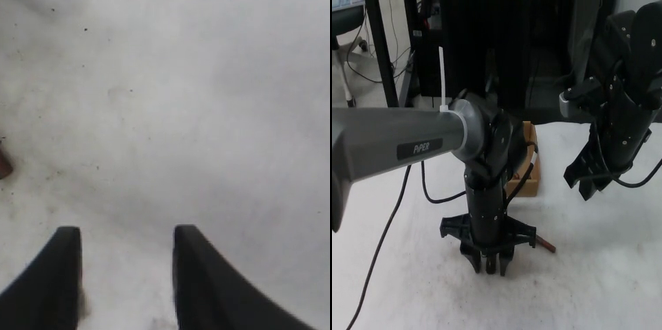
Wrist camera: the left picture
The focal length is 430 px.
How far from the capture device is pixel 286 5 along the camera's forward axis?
218 millimetres

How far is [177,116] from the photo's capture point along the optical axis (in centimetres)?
22.4

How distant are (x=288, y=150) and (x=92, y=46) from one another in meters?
0.116

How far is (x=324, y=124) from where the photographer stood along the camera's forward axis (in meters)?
0.234

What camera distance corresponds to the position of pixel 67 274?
91 millimetres

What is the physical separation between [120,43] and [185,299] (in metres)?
0.145

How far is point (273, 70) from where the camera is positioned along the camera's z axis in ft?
0.737

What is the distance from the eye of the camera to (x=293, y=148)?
235 mm

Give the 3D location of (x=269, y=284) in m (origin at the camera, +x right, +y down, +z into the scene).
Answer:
(0.057, 0.065, 0.249)

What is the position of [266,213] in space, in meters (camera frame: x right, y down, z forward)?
(0.055, 0.026, 0.240)

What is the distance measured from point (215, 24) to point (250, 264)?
131 millimetres

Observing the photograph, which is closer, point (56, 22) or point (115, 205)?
point (56, 22)

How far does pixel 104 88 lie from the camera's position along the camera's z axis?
21.7cm

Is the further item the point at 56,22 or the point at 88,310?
the point at 88,310

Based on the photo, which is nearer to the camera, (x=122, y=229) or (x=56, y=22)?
(x=56, y=22)

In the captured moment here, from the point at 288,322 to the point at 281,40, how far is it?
0.175 meters

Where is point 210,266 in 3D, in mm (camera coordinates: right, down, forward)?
(10, 22, 95)

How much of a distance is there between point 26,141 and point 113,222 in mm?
64

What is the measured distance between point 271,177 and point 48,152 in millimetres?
119

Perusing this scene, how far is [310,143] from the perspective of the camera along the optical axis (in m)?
0.235

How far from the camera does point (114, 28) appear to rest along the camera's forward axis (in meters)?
0.211
